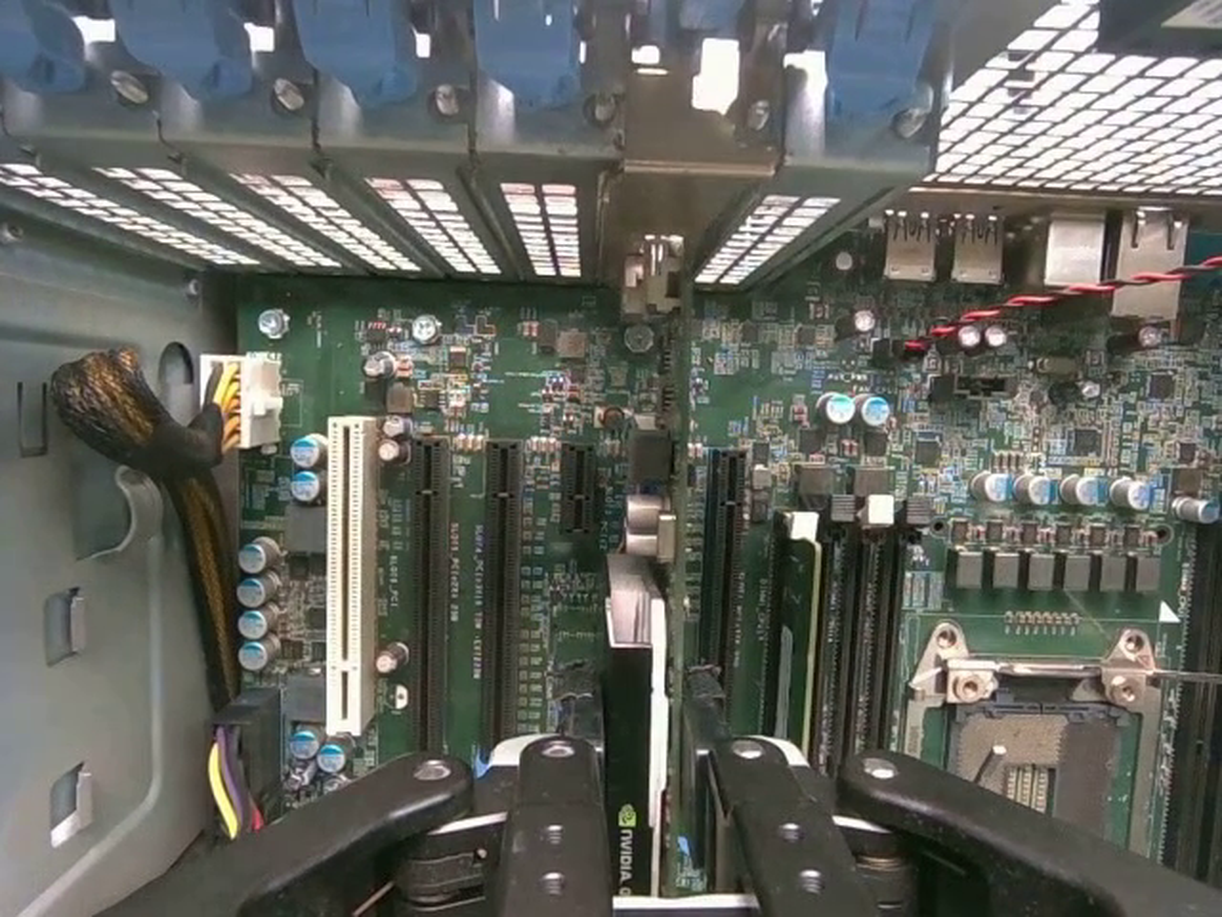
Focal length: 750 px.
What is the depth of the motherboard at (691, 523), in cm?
21.6
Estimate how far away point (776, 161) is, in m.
0.10
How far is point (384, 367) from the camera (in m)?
0.20
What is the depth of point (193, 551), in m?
0.20
